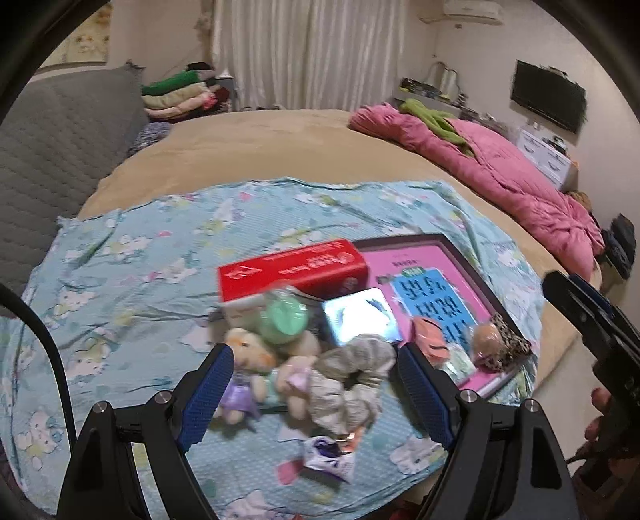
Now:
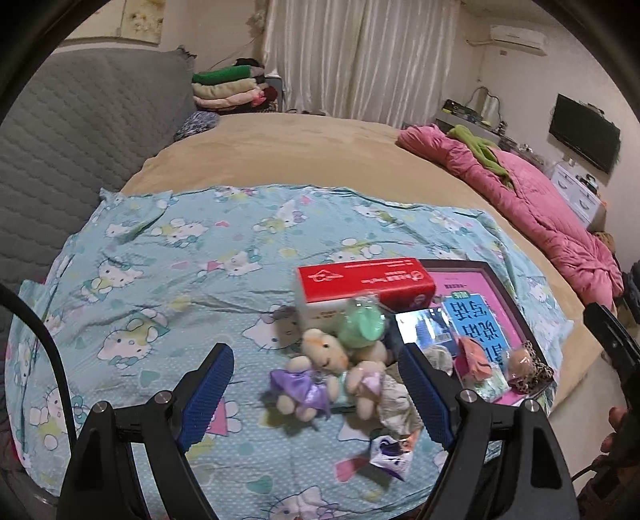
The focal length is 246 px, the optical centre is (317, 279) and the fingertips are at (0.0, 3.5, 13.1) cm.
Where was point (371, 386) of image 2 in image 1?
[296, 384]
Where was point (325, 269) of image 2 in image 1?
[244, 264]
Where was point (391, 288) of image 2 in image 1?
[314, 276]
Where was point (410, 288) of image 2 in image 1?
[337, 272]
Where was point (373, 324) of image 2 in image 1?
[291, 317]
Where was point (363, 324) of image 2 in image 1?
[278, 318]
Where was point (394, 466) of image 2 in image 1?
[333, 469]
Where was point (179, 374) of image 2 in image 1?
[126, 385]
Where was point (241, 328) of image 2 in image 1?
[179, 334]
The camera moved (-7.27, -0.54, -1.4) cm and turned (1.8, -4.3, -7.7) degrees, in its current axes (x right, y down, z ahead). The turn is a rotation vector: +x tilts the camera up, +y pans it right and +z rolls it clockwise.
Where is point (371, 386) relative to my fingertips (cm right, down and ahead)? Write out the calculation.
In image 1: (296, 384)
Lens distortion: too large to triangulate
Estimated depth: about 23.8 cm
Right of the camera: about 5.6 cm
Down from the camera: about 11.2 cm
Offset = (right, down, depth) - fingertips = (5.6, 11.2, 23.8) - (0.0, 3.5, 13.1) = (5.6, 7.7, 10.7) cm
Is that point where the fingertips would close? no
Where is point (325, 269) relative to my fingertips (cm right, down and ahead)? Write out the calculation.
In image 1: (244, 264)
Lens distortion: small
Without the rotation = (244, 264) rotated by (-1.8, 4.3, 7.7) degrees = (266, 264)
Parallax in x = 266 - 325 = -59 px
Pixels from centre = 266 - 317 = -51 px
Depth = (focal length * move right - pixels from centre * move ahead) / parallax = (246 * (-7.27) - (-51) * (-1.4)) / (-59) = (-1788.42 - 71.4) / (-59) = -1859.82 / (-59) = 31.5 cm
Right of the camera = (x - centre x) * depth / focal length = (325 - 317) * 31.5 / 246 = 1.0 cm
Down from the camera = (y - centre y) * depth / focal length = (269 - 279) * 31.5 / 246 = -1.3 cm
Offset = (right, down, depth) - fingertips = (1.0, -1.3, 31.5) - (0.0, 3.5, 13.1) = (1.0, -4.8, 18.4) cm
Is that point where the fingertips would close? no
